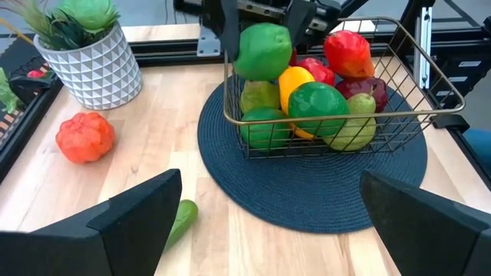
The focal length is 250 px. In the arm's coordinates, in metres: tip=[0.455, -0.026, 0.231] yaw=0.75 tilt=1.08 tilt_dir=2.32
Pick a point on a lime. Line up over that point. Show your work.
Lime: pixel (262, 49)
Spot straight below the gripper: below the image
Error right in the image ≈ 0.004 m
Error up in the image ≈ 0.140 m
Image right, in the arm's axes = (cos(yaw), sin(yaw)) = (cos(0.75), sin(0.75)) = (0.732, 0.682)
Image up, in the arm's axes = (-sin(yaw), cos(yaw)) = (-0.682, 0.732)
Move = error right × image right + error up × image up = 0.004 × (0.732, 0.682) + 0.140 × (-0.682, 0.732) = (-0.093, 0.105) m
Goal = tip + move = (0.455, -0.026) + (-0.093, 0.105) = (0.362, 0.079) m
Length of the move = √((-0.093)² + 0.105²) = 0.140 m
Lined up to begin with (within 0.02 m)? 0.140 ≥ 0.02, so no
